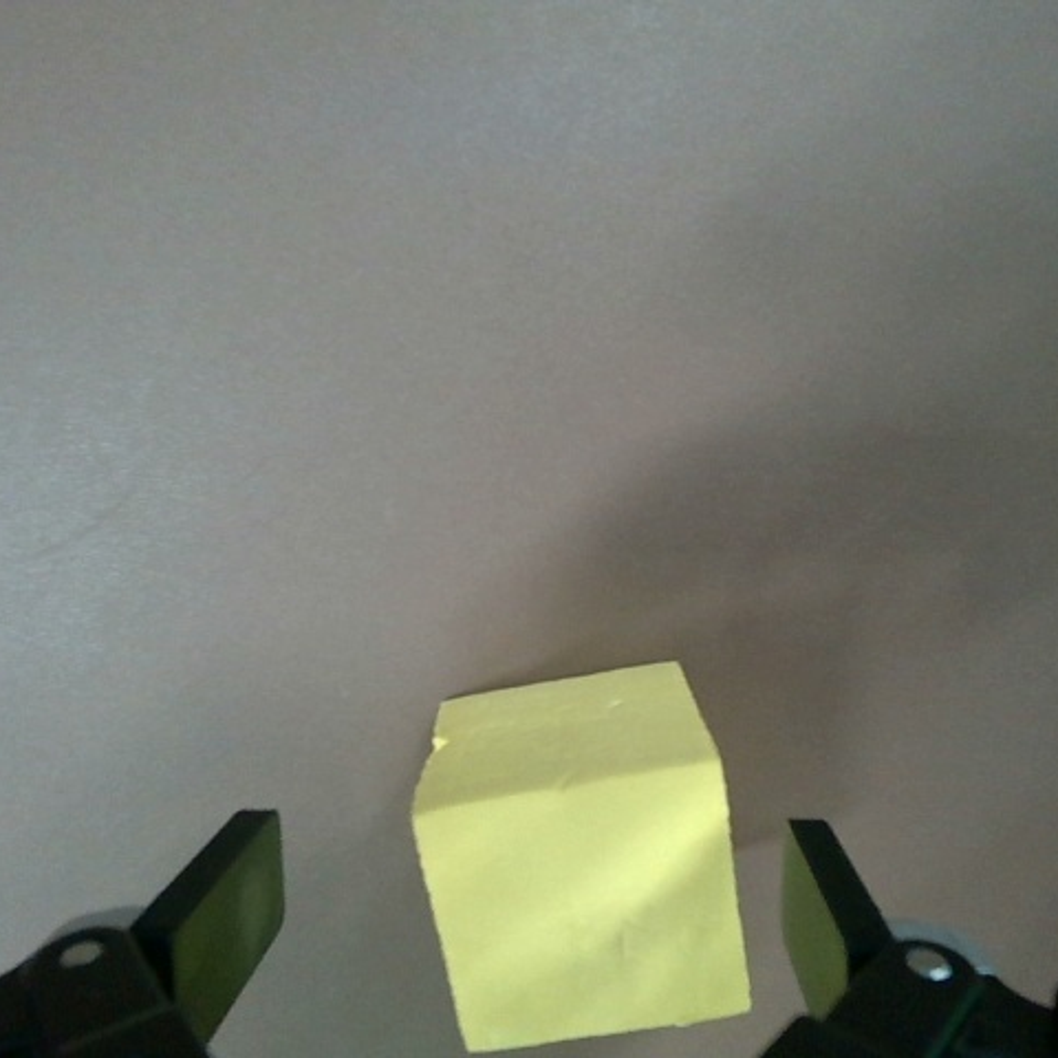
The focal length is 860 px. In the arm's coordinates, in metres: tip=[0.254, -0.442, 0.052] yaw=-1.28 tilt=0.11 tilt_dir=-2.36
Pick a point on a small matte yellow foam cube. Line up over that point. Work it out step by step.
Small matte yellow foam cube: at (580, 867)
Spot straight below the gripper: (533, 856)
Error right in the image ≈ 0.010 m
Error up in the image ≈ -0.003 m
Image right, in the arm's axes = (cos(yaw), sin(yaw)) = (cos(-1.28), sin(-1.28)) = (0.287, -0.958)
Image up, in the arm's axes = (-sin(yaw), cos(yaw)) = (0.958, 0.287)
Move = error right × image right + error up × image up = 0.010 × (0.287, -0.958) + (-0.003) × (0.958, 0.287) = (0.000, -0.010) m
Target = tip + move = (0.254, -0.442) + (0.000, -0.010) = (0.254, -0.452) m
Length of the move = √(0.000² + (-0.010)²) = 0.010 m
Lined up before the move (within 0.02 m)? 0.010 < 0.02, so yes
